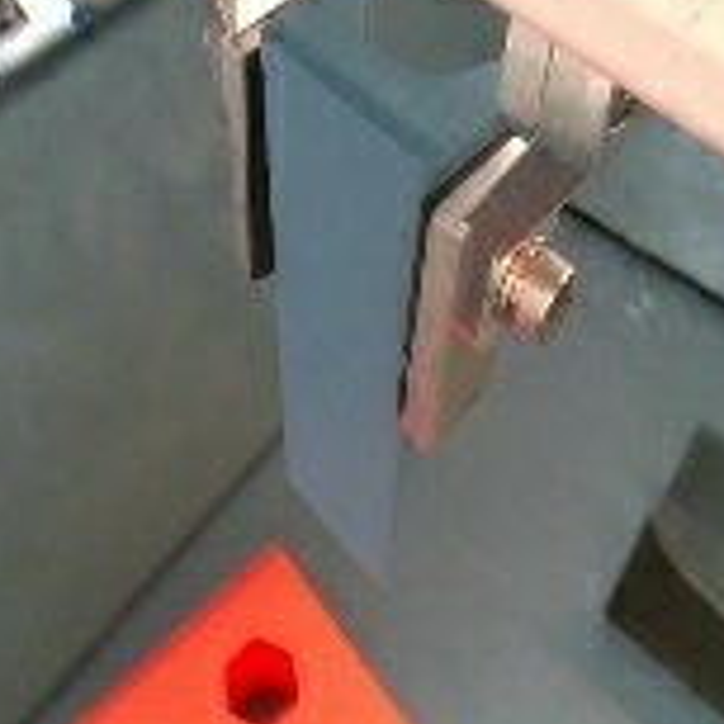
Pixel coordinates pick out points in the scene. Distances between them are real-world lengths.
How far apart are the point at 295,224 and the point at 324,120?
0.95 inches

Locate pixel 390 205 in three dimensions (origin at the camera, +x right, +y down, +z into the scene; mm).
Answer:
(5, -19, 128)

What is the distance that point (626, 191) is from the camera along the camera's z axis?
0.591 m

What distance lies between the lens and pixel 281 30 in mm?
130

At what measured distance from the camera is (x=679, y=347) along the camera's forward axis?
54.4cm

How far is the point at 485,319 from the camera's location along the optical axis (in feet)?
0.420

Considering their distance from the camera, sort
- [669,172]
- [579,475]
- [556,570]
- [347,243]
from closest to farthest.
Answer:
[347,243]
[556,570]
[579,475]
[669,172]

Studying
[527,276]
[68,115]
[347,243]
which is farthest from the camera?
[68,115]

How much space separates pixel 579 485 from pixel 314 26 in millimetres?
389

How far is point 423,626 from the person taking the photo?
1.385 feet

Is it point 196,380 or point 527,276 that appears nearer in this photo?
point 527,276

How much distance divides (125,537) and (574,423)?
29.5 cm

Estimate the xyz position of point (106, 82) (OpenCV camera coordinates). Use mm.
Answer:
(-147, -120, 429)

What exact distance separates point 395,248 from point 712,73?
0.211 ft

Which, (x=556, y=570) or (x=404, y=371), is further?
(x=556, y=570)

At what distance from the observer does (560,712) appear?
39.9 cm

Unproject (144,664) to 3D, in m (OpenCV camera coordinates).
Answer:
(-0.123, 0.128, 0.401)

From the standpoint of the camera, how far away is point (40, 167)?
0.403 meters

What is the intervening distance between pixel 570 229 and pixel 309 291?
487mm

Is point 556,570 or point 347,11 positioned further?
point 556,570

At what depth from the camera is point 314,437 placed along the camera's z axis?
7.33 inches

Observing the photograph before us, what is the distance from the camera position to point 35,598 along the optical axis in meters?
0.384

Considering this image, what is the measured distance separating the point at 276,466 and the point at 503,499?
0.477 ft
